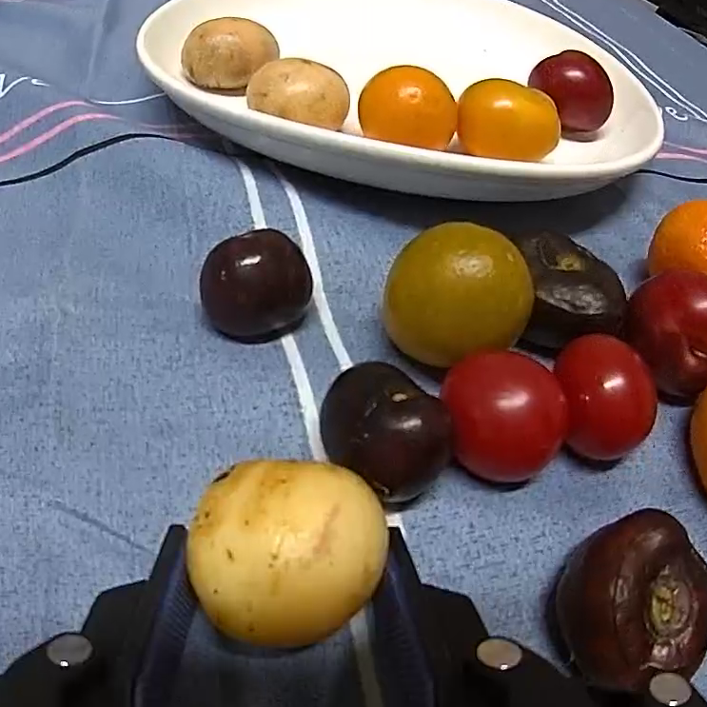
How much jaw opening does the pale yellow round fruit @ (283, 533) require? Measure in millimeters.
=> ~36 mm
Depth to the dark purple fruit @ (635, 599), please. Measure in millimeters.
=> ~100 mm
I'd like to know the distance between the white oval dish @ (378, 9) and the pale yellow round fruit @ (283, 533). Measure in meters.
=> ~0.343 m
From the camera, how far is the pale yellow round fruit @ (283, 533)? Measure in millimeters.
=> ~97 mm
